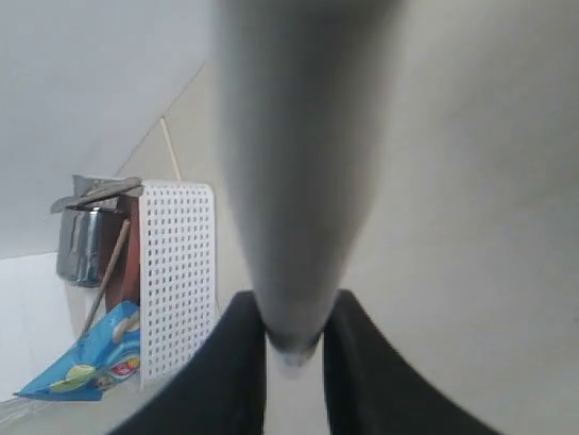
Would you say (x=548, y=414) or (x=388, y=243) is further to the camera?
(x=388, y=243)

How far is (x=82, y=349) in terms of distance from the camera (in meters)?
0.510

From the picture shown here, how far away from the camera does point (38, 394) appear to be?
19.88 inches

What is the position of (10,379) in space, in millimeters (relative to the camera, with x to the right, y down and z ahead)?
(-466, 268, 895)

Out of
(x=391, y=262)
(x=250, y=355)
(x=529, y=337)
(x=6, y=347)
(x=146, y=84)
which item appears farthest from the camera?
(x=6, y=347)

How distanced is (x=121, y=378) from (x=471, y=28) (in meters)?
0.472

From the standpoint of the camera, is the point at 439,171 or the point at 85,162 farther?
the point at 85,162

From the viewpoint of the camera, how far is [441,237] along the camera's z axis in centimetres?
36.7

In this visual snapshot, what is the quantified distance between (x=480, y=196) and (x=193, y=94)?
1.190 feet

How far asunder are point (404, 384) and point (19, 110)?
56.1cm

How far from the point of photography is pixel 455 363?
367 millimetres

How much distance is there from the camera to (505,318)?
1.108 ft

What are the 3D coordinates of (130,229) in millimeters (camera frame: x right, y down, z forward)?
(-156, 11, 513)

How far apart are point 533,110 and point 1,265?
0.882 m

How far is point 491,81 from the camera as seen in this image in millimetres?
331

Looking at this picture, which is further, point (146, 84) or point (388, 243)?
point (146, 84)

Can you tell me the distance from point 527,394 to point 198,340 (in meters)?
0.344

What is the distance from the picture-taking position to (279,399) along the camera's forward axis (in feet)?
1.679

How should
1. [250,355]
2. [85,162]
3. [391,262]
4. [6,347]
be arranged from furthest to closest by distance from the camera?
[6,347] → [85,162] → [391,262] → [250,355]

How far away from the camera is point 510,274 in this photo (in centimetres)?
33.3

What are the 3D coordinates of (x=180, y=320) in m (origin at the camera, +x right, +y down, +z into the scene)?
(-0.114, 0.107, 0.551)

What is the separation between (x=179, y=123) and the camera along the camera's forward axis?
2.024 feet

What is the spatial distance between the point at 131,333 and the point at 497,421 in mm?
339
